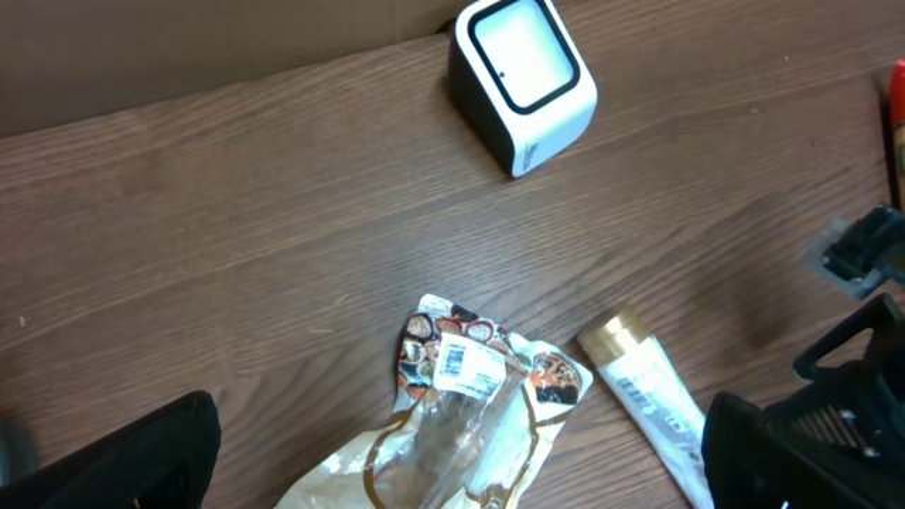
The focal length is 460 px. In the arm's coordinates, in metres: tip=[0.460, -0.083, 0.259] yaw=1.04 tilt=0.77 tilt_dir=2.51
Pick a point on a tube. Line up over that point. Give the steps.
Tube: at (624, 348)
Where the gripper would land: (417, 407)
Gap right in the picture ≈ 0.145 m
Gap up in the picture ≈ 0.041 m
Picture right, in the arm's axes = (cos(yaw), sin(yaw)) = (cos(1.04), sin(1.04)) = (0.506, 0.862)
Picture up, in the arm's axes = (-sin(yaw), cos(yaw)) = (-0.862, 0.506)
Move = gap right * picture right + gap up * picture up = 0.145 * (0.506, 0.862) + 0.041 * (-0.862, 0.506) = (0.038, 0.146) m
New position = tip + move = (0.460, -0.083) + (0.038, 0.146) = (0.498, 0.063) m
Distance to move = sqrt(0.038^2 + 0.146^2) = 0.151 m
Lined up to begin with (within 0.02 m)? 0.151 >= 0.02, so no
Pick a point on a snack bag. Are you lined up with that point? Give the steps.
Snack bag: at (491, 386)
Where the gripper would land: (417, 407)
Gap right in the picture ≈ 0.049 m
Gap up in the picture ≈ 0.015 m
Picture right, in the arm's axes = (cos(yaw), sin(yaw)) = (cos(1.04), sin(1.04)) = (0.506, 0.862)
Picture up, in the arm's axes = (-sin(yaw), cos(yaw)) = (-0.862, 0.506)
Move = gap right * picture right + gap up * picture up = 0.049 * (0.506, 0.862) + 0.015 * (-0.862, 0.506) = (0.012, 0.050) m
New position = tip + move = (0.460, -0.083) + (0.012, 0.050) = (0.472, -0.033) m
Distance to move = sqrt(0.012^2 + 0.050^2) = 0.051 m
Lined up (within 0.02 m)? 0.051 >= 0.02, so no
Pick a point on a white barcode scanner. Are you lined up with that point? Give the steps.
White barcode scanner: at (523, 89)
Where the gripper would land: (417, 407)
Gap right in the picture ≈ 0.071 m
Gap up in the picture ≈ 0.232 m
Picture right, in the arm's axes = (cos(yaw), sin(yaw)) = (cos(1.04), sin(1.04)) = (0.506, 0.862)
Picture up, in the arm's axes = (-sin(yaw), cos(yaw)) = (-0.862, 0.506)
Move = gap right * picture right + gap up * picture up = 0.071 * (0.506, 0.862) + 0.232 * (-0.862, 0.506) = (-0.164, 0.179) m
New position = tip + move = (0.460, -0.083) + (-0.164, 0.179) = (0.296, 0.096) m
Distance to move = sqrt((-0.164)^2 + 0.179^2) = 0.243 m
Lined up (within 0.02 m)? 0.243 >= 0.02, so no
